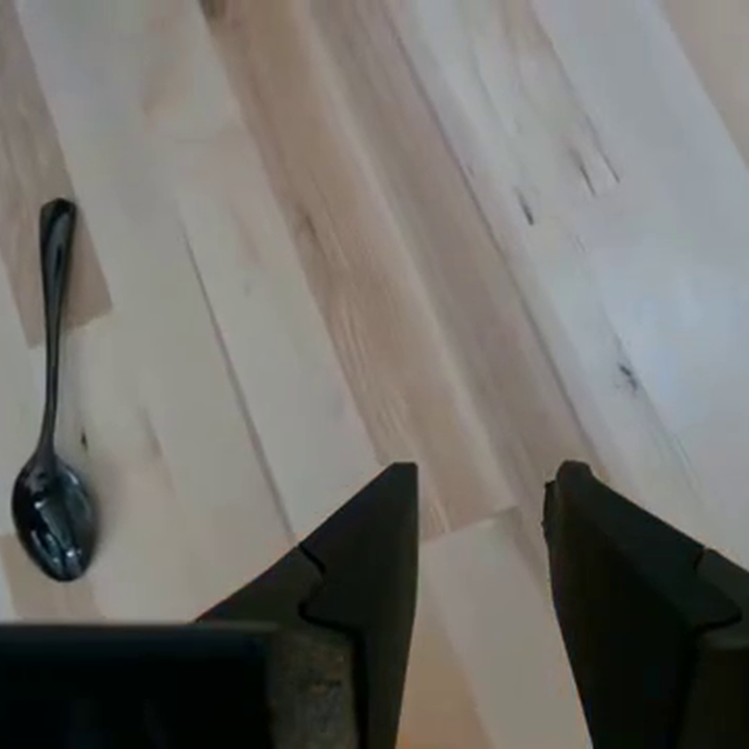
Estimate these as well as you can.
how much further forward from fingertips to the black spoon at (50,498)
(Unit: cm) Close to 15.3 cm.
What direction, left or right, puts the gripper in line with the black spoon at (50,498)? Going by the photo, left.
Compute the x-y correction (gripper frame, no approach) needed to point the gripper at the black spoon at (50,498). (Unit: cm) It's 16.7 cm left and 9.2 cm down.
